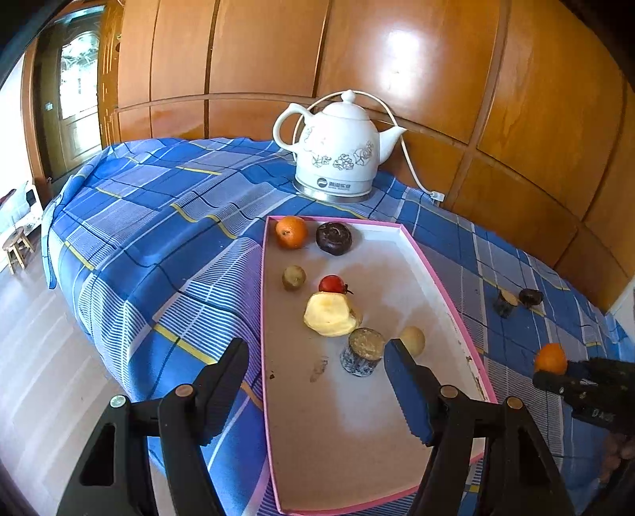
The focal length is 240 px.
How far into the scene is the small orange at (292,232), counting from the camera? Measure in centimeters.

27.4 cm

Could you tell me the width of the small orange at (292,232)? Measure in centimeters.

3.7 cm

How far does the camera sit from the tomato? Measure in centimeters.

23.4 cm

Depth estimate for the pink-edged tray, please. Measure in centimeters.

14.6 cm

